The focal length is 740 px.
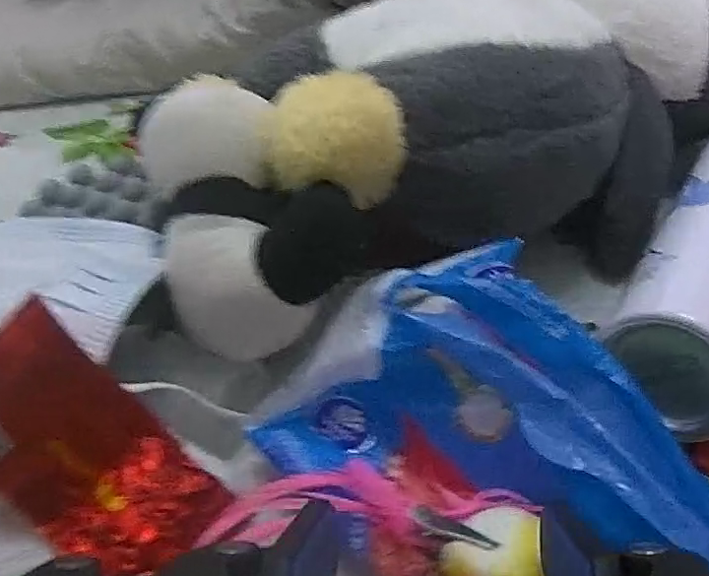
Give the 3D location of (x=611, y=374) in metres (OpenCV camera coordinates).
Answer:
(0.066, 0.022, 0.181)

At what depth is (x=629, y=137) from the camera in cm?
30.2

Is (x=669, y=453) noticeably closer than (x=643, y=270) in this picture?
Yes

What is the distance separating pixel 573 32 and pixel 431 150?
0.106m

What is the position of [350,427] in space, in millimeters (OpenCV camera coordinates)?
(-2, 44, 227)

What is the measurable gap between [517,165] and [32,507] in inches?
7.85

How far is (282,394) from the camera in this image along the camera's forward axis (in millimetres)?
240

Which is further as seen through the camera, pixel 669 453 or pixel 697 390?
pixel 697 390

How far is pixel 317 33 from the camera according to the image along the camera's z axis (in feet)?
1.067

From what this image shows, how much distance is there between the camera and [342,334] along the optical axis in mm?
221

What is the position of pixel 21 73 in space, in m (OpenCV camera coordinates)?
(-0.250, -0.162, 0.490)

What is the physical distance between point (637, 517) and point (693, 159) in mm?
225

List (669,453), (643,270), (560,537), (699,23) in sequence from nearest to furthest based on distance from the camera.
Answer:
(560,537), (669,453), (643,270), (699,23)

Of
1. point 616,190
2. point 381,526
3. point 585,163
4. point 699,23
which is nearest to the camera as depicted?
point 381,526

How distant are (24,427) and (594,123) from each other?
22.9 centimetres

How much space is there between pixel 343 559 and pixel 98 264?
0.137m

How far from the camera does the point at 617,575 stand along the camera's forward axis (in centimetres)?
9.6

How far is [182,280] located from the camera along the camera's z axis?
24.5cm

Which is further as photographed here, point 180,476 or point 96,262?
point 96,262

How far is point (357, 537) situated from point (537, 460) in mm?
57

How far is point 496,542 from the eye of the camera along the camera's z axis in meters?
0.174

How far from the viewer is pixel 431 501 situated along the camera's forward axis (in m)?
0.204

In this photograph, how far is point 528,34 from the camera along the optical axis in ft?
0.893
